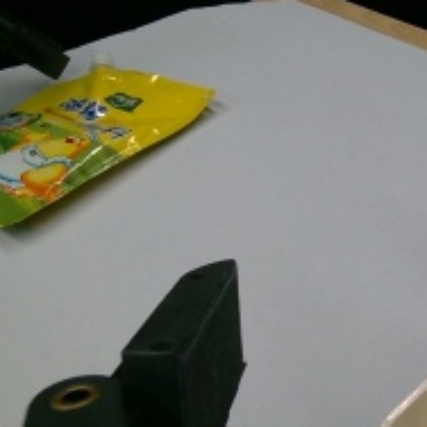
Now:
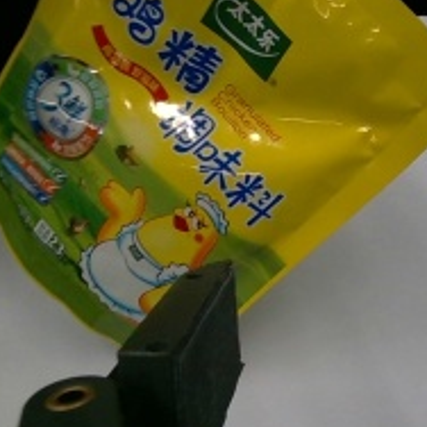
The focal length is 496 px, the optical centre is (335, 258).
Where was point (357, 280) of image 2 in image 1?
[151, 175]
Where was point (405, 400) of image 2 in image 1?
[191, 231]
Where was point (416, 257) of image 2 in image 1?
[194, 154]
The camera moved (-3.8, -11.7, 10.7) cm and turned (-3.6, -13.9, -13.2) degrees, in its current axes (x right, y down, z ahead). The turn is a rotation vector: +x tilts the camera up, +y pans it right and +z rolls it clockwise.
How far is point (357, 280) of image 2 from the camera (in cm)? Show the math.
Match in image 1: (151, 175)
Lens distortion: small
Without the rotation = (151, 175) rotated by (3.6, 13.9, 13.2) degrees = (302, 123)
Disparity in y = 123 − 280 = -157 px
Pixels from centre = 123 − 258 = -135 px
Depth = (focal length × move down − pixels from centre × move ahead) / disparity = (496 × (-11.7) − (-135) × 10.7) / (-157) = (-5803.2 − (-1444.5)) / (-157) = -4358.7 / (-157) = 27.8 cm
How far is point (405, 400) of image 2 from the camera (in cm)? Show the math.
Match in image 1: (191, 231)
Lens distortion: small
Without the rotation = (191, 231) rotated by (3.6, 13.9, 13.2) degrees = (327, 184)
Disparity in y = 184 − 400 = -216 px
Pixels from centre = 184 − 258 = -74 px
Depth = (focal length × move down − pixels from centre × move ahead) / disparity = (496 × (-11.7) − (-74) × 10.7) / (-216) = (-5803.2 − (-791.8)) / (-216) = -5011.4 / (-216) = 23.2 cm
